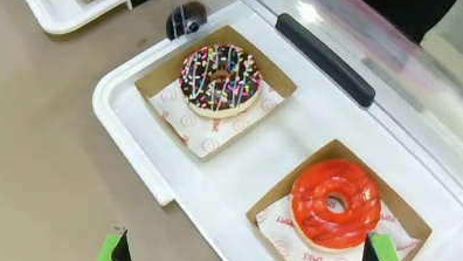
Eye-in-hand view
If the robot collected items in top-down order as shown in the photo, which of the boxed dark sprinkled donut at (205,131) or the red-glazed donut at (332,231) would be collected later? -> the red-glazed donut
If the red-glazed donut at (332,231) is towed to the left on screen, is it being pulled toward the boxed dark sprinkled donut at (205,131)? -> yes
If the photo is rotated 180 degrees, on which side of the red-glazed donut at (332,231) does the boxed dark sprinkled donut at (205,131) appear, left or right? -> right
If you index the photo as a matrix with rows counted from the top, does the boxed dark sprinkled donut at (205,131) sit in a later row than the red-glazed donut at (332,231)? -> no
